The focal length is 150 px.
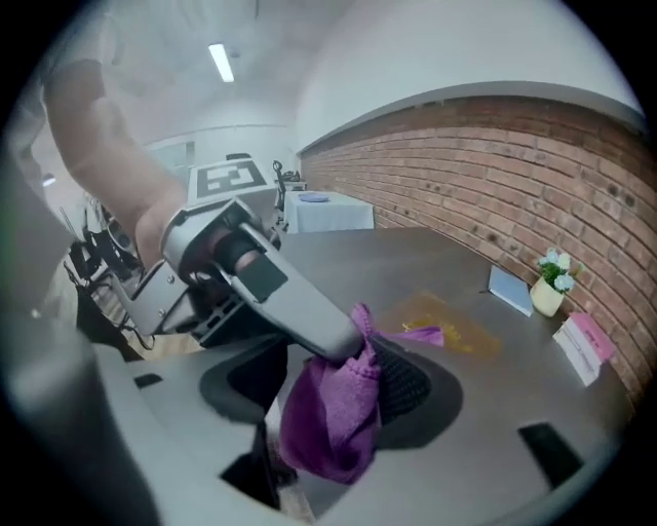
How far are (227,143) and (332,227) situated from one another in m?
3.628

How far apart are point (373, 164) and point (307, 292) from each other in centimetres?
129.7

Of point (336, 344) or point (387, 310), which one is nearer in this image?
point (336, 344)

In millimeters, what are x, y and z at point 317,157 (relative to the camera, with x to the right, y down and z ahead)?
(-148, -1645, 2230)

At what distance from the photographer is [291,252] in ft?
1.352

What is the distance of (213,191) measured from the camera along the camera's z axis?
106 millimetres

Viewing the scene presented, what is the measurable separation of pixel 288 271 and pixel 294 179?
3509mm

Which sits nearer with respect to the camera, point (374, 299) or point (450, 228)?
point (374, 299)

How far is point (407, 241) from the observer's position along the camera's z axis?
0.535 metres

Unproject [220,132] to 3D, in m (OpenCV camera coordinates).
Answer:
(-2.386, -2.855, 2.445)

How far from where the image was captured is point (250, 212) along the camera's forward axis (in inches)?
4.30

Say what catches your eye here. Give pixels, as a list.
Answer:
- cloth [329,412]

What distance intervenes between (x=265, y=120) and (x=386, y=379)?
14.388 ft

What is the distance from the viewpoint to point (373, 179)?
3.648 ft

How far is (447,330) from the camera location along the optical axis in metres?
0.162

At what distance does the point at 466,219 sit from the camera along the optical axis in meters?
0.537

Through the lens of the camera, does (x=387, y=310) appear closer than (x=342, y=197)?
Yes

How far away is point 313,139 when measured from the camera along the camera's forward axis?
1902 mm
